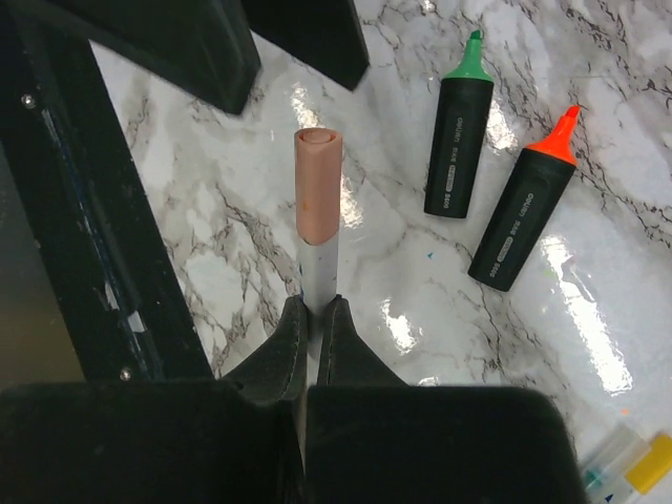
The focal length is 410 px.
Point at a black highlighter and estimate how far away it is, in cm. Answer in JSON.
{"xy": [544, 167], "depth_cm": 20.5}
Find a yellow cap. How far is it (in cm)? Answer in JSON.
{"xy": [654, 466], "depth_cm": 20.5}
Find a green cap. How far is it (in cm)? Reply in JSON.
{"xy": [469, 68], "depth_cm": 21.4}
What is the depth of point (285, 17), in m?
0.14
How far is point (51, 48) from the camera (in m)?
0.33
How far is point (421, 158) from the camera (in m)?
0.24
